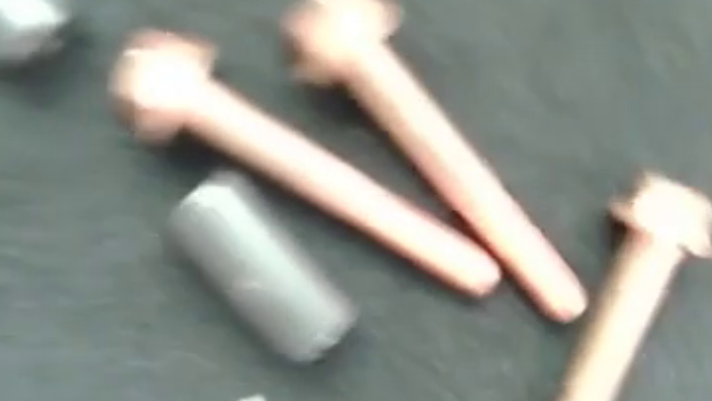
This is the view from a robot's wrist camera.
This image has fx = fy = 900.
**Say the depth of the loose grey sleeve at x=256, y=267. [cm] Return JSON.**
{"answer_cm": 15.5}

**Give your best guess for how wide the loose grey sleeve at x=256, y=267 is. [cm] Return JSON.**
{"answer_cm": 1.6}

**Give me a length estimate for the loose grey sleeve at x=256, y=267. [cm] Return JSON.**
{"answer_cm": 3.9}

